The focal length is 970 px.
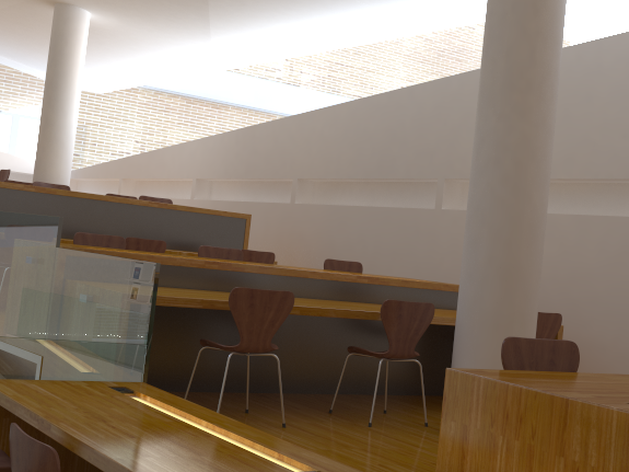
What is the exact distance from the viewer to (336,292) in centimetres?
643

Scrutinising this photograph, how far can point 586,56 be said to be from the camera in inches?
284

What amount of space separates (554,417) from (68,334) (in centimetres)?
314

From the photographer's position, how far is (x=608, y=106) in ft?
23.0

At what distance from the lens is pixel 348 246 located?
30.5 ft

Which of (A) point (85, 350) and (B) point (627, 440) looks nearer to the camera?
(B) point (627, 440)

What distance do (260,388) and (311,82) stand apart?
4.94 metres

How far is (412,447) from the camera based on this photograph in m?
4.89

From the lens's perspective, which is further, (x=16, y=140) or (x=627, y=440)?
(x=16, y=140)

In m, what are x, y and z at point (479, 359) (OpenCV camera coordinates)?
(0.87, 0.65, 5.22)

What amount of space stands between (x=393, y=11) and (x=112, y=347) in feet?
18.7

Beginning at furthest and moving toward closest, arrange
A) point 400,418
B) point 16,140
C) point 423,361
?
point 16,140 > point 423,361 > point 400,418

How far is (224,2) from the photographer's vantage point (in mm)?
9684

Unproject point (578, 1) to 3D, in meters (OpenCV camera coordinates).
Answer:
(2.01, -1.79, 7.47)

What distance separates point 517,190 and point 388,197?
4.03 m

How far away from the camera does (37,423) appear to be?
338 centimetres

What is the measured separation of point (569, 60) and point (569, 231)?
4.22ft

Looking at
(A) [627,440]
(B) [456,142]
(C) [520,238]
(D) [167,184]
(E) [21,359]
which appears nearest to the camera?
(A) [627,440]

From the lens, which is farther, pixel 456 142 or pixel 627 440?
pixel 456 142

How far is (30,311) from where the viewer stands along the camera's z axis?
17.9ft

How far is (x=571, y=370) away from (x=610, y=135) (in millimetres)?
3835

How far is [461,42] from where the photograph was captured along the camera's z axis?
847cm

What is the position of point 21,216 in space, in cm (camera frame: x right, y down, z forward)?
(-174, -12, 568)
